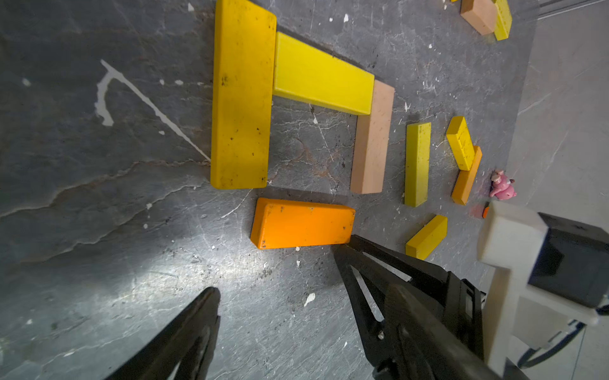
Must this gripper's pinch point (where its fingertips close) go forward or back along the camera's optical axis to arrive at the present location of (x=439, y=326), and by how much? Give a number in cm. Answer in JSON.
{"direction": "back", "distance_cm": 3.1}

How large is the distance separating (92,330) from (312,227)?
12.4cm

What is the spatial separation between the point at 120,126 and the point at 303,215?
0.350ft

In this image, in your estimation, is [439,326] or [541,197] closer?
[439,326]

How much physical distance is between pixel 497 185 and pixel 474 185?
0.11m

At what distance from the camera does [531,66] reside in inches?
21.67

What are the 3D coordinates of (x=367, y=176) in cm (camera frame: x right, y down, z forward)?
(5.6, -0.4, 18.3)

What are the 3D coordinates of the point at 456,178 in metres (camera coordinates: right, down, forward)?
(0.250, -0.006, 0.346)

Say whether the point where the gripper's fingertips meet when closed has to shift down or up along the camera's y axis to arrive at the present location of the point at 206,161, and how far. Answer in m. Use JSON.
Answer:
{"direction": "up", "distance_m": 0.061}

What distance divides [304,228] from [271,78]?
0.09 m

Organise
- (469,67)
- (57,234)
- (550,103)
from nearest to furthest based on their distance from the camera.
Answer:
1. (57,234)
2. (469,67)
3. (550,103)

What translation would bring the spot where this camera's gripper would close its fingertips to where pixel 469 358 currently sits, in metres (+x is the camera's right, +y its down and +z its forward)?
(0.041, -0.010, -0.043)

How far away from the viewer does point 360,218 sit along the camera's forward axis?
20.9 cm

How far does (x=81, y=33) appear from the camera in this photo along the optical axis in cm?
8.4

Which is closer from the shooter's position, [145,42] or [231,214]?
[145,42]

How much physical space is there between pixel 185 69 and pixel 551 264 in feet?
0.65

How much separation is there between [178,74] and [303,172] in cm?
9.2

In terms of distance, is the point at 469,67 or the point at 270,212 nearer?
the point at 270,212

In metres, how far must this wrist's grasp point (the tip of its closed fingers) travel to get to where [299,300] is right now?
0.09

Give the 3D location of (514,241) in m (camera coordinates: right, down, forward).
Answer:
(0.105, 0.028, 0.105)

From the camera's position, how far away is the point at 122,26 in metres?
0.09

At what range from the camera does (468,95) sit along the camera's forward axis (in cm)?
32.5

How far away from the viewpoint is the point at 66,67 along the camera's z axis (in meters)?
0.08

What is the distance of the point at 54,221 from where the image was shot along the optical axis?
0.288ft

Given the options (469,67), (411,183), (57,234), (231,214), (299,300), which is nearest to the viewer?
(57,234)

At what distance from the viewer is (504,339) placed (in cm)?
11.2

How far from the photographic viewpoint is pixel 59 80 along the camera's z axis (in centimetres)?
8.3
